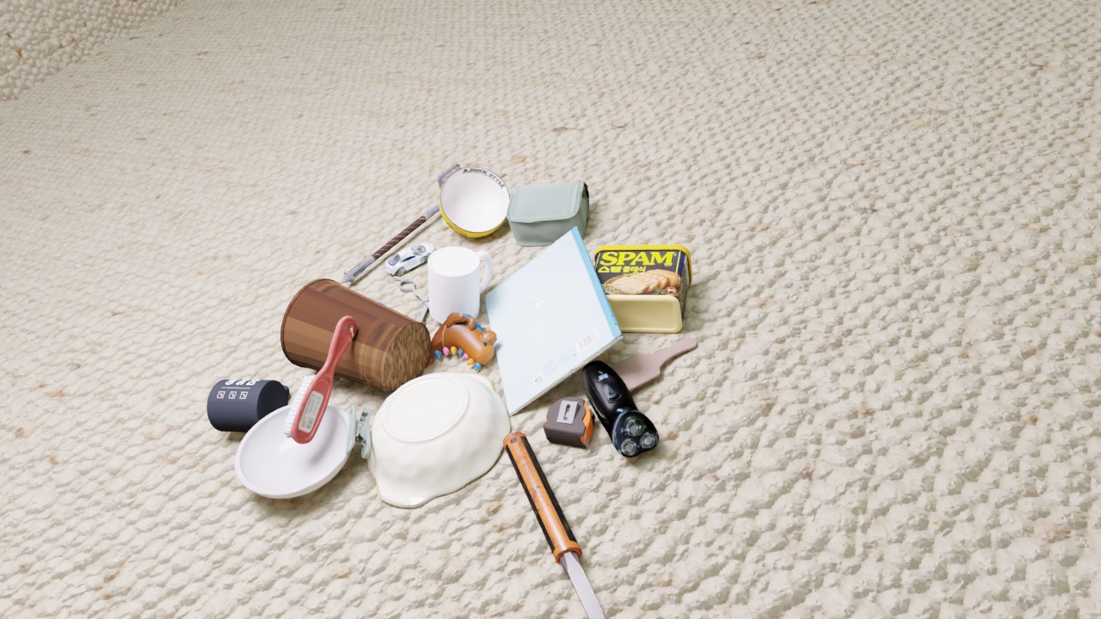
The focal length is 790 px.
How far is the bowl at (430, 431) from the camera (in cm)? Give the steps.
Endpoints: (370, 430), (510, 430)
Real size ≈ 17.5 cm
Size in pixels = 510 - 370 = 140 px
Distance from the camera = focal length × real size / size in pixels = 790 × 17.5 / 140 = 98.8 cm
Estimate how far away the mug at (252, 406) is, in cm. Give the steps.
Endpoints: (207, 401), (288, 403)
Real size ≈ 11.1 cm
Size in pixels = √((288 - 207)² + (403 - 401)²) = 81 px
Distance from the camera = focal length × real size / size in pixels = 790 × 11.1 / 81 = 108.3 cm
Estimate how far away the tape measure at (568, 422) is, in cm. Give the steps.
Endpoints: (570, 396), (570, 446)
Real size ≈ 6.0 cm
Size in pixels = 446 - 396 = 50 px
Distance from the camera = focal length × real size / size in pixels = 790 × 6.0 / 50 = 94.8 cm
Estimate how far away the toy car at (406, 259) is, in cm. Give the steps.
Endpoints: (386, 271), (433, 245)
Real size ≈ 8.8 cm
Size in pixels = √((433 - 386)² + (271 - 245)²) = 54 px
Distance from the camera = focal length × real size / size in pixels = 790 × 8.8 / 54 = 128.7 cm
